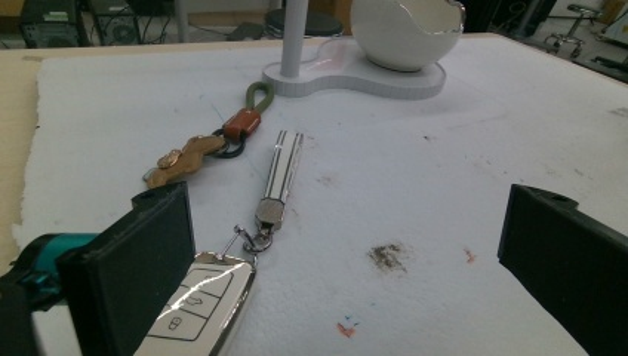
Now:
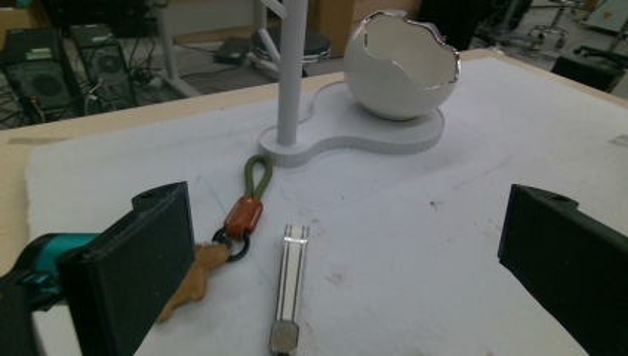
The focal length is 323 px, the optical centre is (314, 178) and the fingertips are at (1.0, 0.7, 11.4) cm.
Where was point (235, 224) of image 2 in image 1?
[233, 127]
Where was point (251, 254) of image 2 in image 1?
[245, 154]
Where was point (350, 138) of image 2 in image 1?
[351, 79]
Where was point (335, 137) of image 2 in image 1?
[337, 75]
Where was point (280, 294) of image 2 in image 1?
[270, 181]
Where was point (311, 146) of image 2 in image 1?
[313, 79]
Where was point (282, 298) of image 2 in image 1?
[271, 183]
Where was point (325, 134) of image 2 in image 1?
[327, 72]
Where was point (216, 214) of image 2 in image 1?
[216, 122]
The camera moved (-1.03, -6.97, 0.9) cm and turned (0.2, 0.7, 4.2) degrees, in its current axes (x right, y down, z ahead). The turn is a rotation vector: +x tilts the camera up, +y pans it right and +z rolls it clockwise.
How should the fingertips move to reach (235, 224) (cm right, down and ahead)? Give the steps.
Match in image 1: (233, 127)
Lens distortion: small
With the camera's turn undone = (233, 127) rotated by (-0.2, -0.7, -4.2) degrees = (225, 134)
Shift in y = 134 − 224 = -90 px
Pixels from centre = 134 − 178 = -44 px
Depth = (focal length × move down − pixels from centre × move ahead) / shift = (323 × (-6.97) − (-44) × 0.9) / (-90) = (-2251.31 − (-39.6)) / (-90) = -2211.71 / (-90) = 24.6 cm
Right of the camera = (x − centre x) × depth / focal length = (235 − 314) × 24.6 / 323 = -6.0 cm
Down from the camera = (y − centre y) × depth / focal length = (224 − 178) × 24.6 / 323 = 3.5 cm
Offset = (right, down, depth) − fingertips = (-6.0, 3.5, 24.6) − (1.0, 0.7, 11.4) = (-7.0, 2.8, 13.2) cm
Between the fingers? no
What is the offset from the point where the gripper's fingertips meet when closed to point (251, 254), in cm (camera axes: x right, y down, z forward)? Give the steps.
Match in image 1: (245, 154)
Lens distortion: small
With the camera's turn undone = (245, 154) rotated by (-0.2, -0.7, -4.2) degrees = (239, 160)
Shift in y = 160 − 254 = -94 px
Pixels from centre = 160 − 178 = -18 px
Depth = (focal length × move down − pixels from centre × move ahead) / shift = (323 × (-6.97) − (-18) × 0.9) / (-94) = (-2251.31 − (-16.2)) / (-94) = -2235.11 / (-94) = 23.8 cm
Right of the camera = (x − centre x) × depth / focal length = (251 − 314) × 23.8 / 323 = -4.6 cm
Down from the camera = (y − centre y) × depth / focal length = (254 − 178) × 23.8 / 323 = 5.6 cm
Offset = (right, down, depth) − fingertips = (-4.6, 5.6, 23.8) − (1.0, 0.7, 11.4) = (-5.6, 4.9, 12.4) cm
Between the fingers? no
